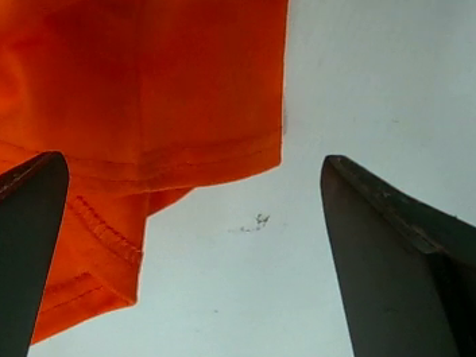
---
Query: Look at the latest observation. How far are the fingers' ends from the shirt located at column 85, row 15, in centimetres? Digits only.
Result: 5.9
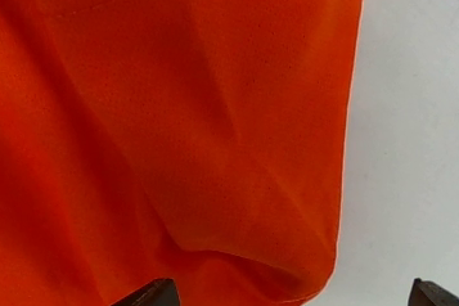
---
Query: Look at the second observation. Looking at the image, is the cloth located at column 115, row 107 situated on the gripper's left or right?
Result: left
